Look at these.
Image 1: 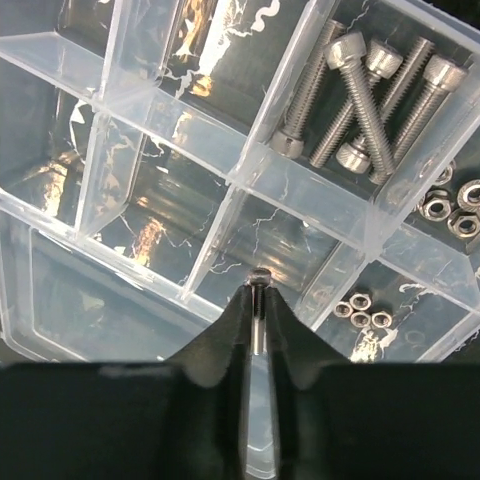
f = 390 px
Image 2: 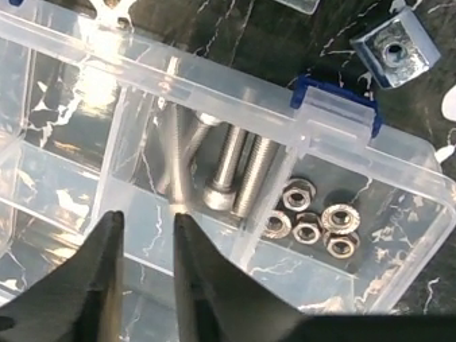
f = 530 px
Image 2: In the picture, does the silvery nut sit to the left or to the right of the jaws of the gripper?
Right
